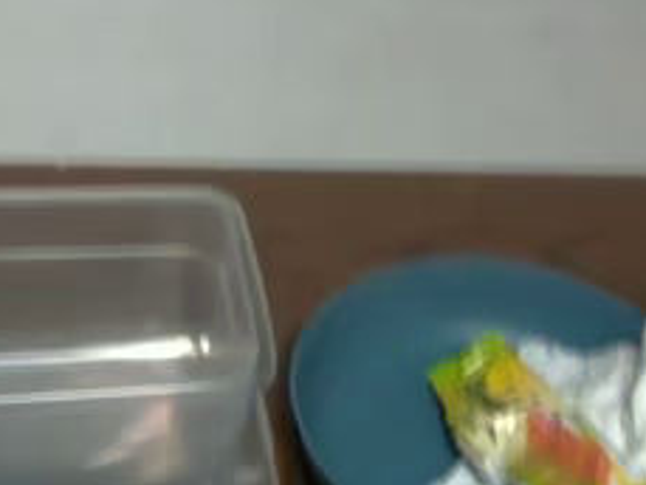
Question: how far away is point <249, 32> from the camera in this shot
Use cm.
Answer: 59.3 cm

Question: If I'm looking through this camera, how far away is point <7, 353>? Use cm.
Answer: 46.0 cm

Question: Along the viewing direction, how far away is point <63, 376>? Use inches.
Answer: 18.0 in

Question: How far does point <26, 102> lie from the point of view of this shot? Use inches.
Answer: 23.7 in

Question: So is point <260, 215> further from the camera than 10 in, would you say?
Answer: yes

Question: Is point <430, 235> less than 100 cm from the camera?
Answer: yes

